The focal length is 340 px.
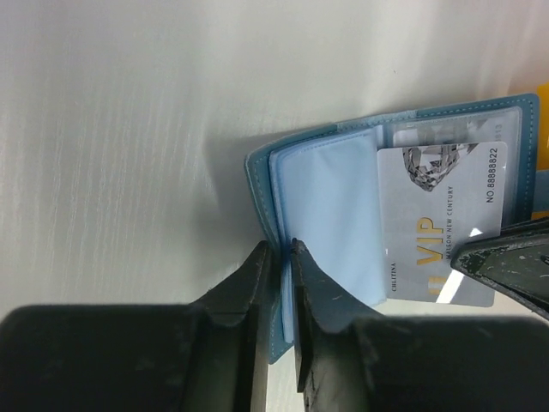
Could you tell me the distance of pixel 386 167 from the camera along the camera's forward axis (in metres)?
0.163

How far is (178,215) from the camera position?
0.134m

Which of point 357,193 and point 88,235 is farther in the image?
point 357,193

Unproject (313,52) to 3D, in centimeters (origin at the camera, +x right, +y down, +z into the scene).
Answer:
(1.5, -6.6, 14.2)

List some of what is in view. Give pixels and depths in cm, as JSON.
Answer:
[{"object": "teal-blue square folding card holder", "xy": [326, 206], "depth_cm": 15.0}, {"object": "silver-grey stiff VIP card", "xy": [437, 227], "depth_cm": 16.1}]

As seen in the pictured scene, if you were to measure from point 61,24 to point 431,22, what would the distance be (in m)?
0.159

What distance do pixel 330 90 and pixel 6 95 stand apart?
0.119m

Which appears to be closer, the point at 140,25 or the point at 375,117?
the point at 140,25

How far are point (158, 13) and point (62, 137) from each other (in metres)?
0.054

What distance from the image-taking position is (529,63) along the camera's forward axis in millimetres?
201

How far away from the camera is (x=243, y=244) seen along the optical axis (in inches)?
5.87

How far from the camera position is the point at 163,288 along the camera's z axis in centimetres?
13.9

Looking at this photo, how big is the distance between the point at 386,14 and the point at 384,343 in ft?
0.532

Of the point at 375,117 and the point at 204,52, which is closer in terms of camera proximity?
the point at 204,52

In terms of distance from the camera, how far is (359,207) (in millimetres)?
160

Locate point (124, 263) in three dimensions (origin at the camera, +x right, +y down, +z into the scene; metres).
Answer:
(-0.060, 0.022, 0.130)

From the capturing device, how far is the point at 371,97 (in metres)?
0.159

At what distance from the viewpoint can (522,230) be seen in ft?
0.494
